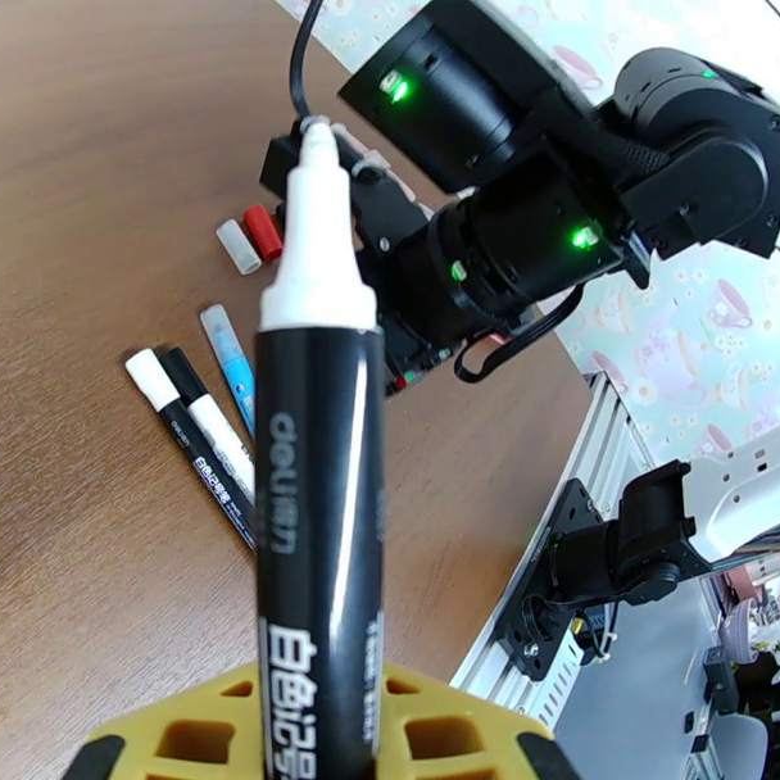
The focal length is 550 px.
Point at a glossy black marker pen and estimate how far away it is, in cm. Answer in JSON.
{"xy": [321, 339], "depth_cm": 5.3}
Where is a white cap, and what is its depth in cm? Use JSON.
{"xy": [143, 367], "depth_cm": 26.9}
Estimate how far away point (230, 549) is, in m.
0.272
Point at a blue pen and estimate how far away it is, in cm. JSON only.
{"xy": [217, 326], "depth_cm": 30.8}
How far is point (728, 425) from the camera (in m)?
0.532
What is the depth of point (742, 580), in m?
0.655
